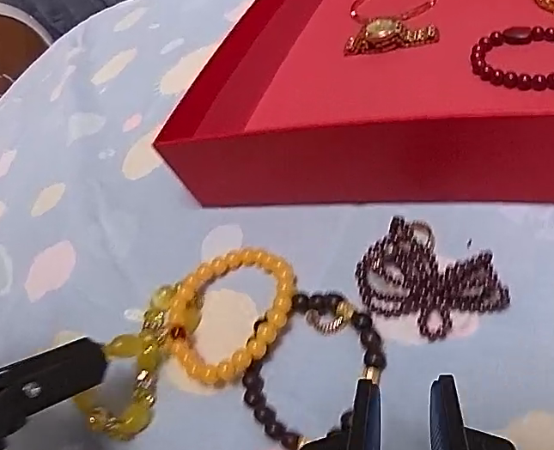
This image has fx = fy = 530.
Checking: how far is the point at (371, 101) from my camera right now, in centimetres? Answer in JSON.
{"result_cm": 28.3}
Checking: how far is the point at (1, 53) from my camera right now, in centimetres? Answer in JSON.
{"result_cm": 110.5}
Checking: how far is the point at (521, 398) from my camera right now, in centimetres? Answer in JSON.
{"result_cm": 15.3}
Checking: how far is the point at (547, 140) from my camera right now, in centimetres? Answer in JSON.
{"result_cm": 16.9}
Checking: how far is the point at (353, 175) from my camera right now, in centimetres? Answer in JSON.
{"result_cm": 22.3}
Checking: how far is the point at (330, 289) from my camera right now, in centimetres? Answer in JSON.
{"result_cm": 21.7}
